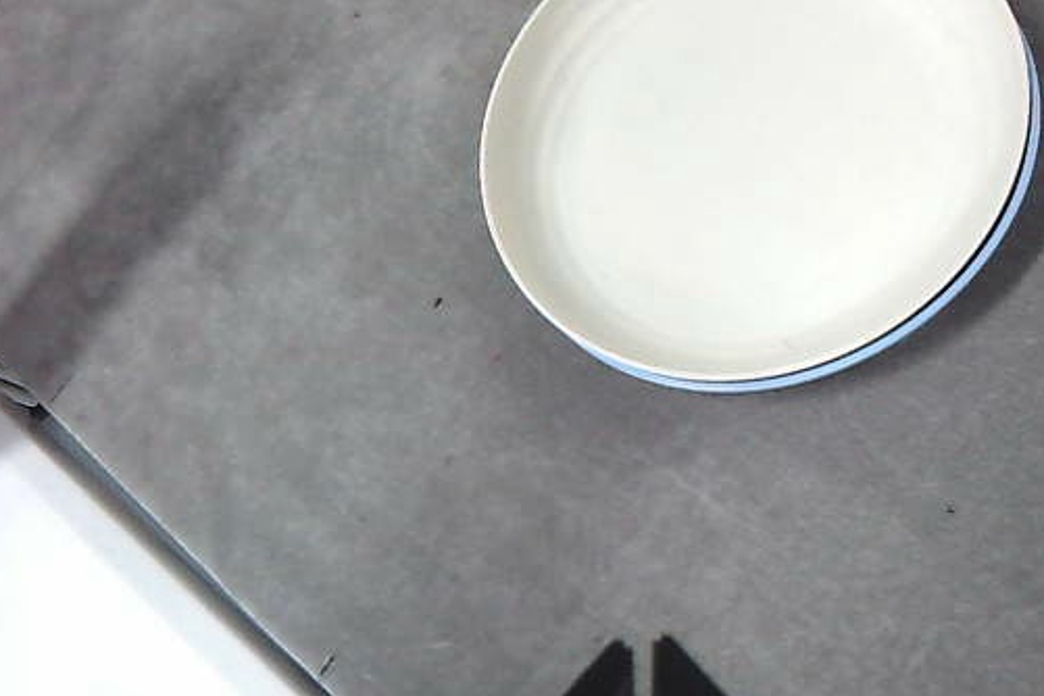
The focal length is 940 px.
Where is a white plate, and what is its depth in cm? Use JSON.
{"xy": [757, 144], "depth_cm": 37.0}
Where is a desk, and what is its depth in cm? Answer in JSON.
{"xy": [997, 615], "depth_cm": 29.7}
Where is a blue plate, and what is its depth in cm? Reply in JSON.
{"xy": [1005, 221], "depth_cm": 31.7}
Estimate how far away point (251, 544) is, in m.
0.40
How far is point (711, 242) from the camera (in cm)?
36.3
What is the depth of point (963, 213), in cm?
32.9
